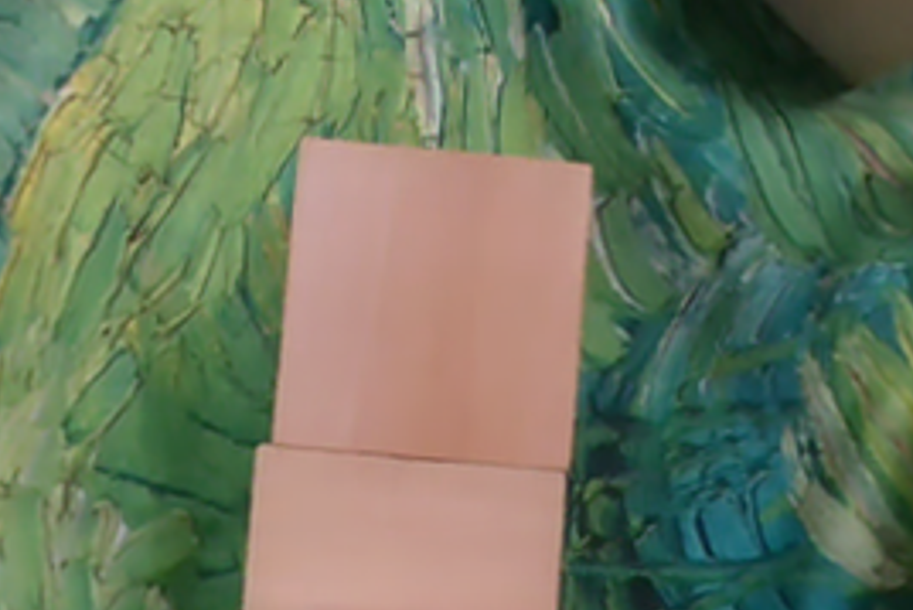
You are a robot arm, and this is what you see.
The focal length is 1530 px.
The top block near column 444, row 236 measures 2.2 in across.
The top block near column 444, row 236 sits 11.8 in from the camera.
